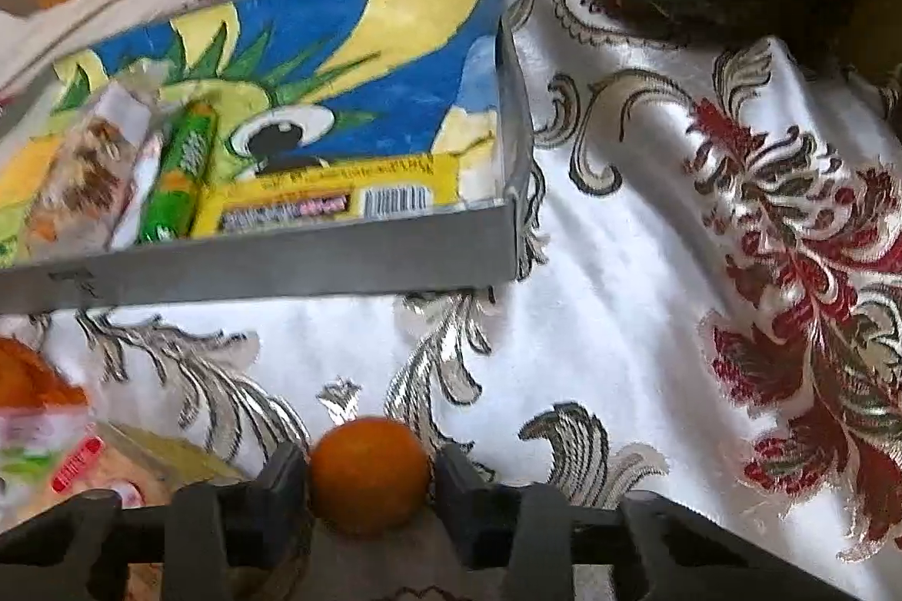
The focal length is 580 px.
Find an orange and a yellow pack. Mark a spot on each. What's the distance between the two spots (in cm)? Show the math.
Orange: pixel (367, 466), depth ≈ 14.5 cm
Yellow pack: pixel (393, 186), depth ≈ 21.0 cm
Offset across the image ≈ 8.8 cm
Depth offset = 21.0 - 14.5 = 6.5 cm
Straight-line distance = sqrt(offset across the image^2 + depth offset^2) = sqrt(8.8^2 + 6.5^2) = 10.9 cm
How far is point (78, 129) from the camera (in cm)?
25.3
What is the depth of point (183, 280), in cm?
19.9
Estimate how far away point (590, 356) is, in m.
0.176
